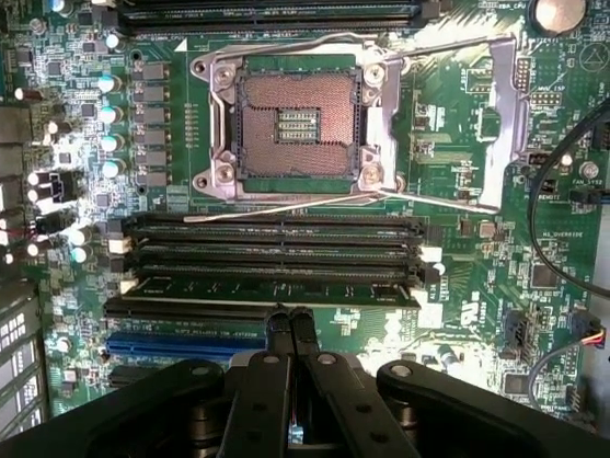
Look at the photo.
Q1. What distance separates the CPU socket from the camera? Use inches. Tell me briefly.
A1. Close to 8.1in.

Q2. Could you estimate how far the motherboard is from the camera? Use inches. Tell me briefly.
A2. Its depth is about 7.9in.

Q3. Find the depth of the ram. Use inches. Tell me briefly.
A3. The ram sits about 8.5in away.

Q4. More than 6in wide: is that true of the CPU socket?
A4. No

